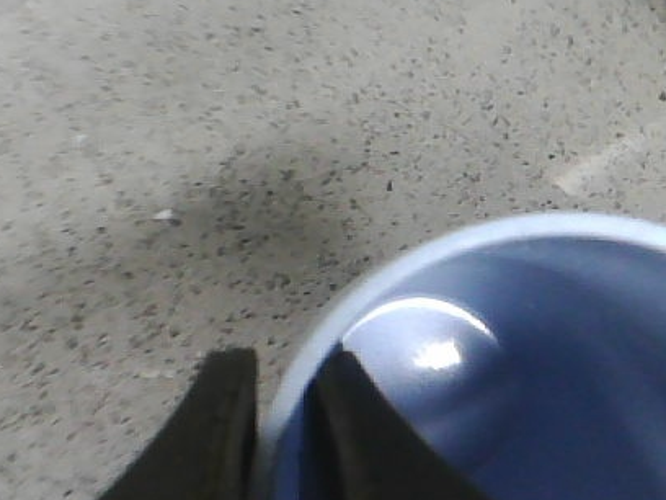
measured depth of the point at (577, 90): 27 cm
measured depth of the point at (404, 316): 18 cm
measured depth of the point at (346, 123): 26 cm
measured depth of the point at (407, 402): 18 cm
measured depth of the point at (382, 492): 8 cm
